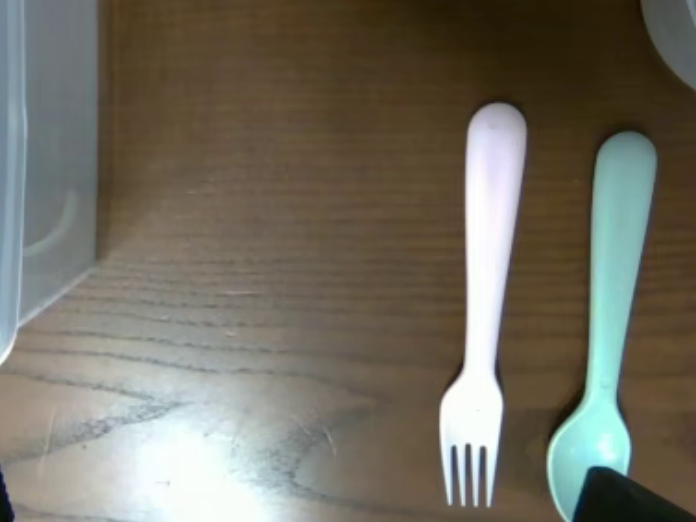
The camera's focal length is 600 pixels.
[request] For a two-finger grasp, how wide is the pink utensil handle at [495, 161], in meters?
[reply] about 0.018m
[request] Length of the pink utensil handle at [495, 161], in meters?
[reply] about 0.104m
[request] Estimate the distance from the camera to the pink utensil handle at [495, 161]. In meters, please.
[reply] about 0.225m
